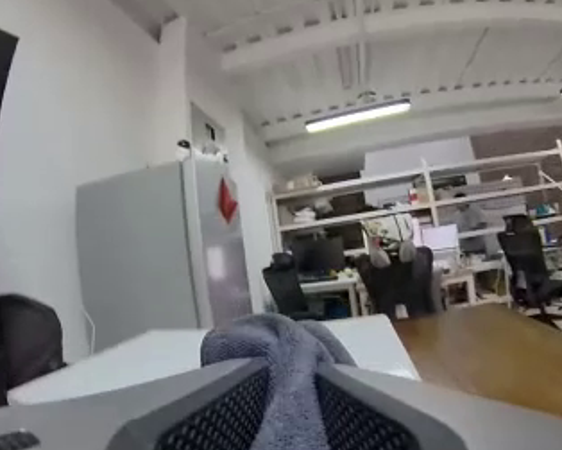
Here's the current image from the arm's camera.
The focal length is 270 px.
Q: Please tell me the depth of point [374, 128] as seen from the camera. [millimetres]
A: The depth of point [374, 128] is 3507 millimetres.
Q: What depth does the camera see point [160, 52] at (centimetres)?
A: Point [160, 52] appears at a camera distance of 164.0 centimetres.
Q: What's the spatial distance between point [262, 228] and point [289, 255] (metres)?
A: The straight-line distance between point [262, 228] and point [289, 255] is 0.538 metres.
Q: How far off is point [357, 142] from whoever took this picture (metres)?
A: From the viewpoint of this photo, point [357, 142] is 3.568 metres away.
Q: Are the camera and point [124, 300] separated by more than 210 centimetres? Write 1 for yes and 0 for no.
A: 0
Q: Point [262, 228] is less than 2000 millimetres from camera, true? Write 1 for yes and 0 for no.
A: 0
